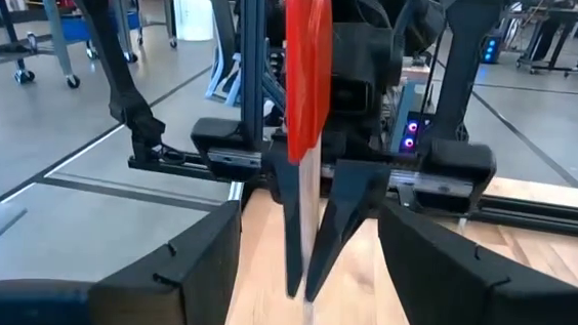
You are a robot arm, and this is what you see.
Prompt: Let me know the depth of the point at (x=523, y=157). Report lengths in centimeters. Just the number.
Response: 282

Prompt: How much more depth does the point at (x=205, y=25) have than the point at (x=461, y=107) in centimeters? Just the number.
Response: 489

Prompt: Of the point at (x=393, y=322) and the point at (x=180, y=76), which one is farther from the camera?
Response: point at (x=180, y=76)

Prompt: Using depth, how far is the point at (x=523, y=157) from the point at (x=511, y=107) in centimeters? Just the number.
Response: 140

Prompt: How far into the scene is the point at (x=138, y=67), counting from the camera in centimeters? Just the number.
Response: 442

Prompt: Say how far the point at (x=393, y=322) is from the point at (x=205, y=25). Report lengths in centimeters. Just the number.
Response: 577

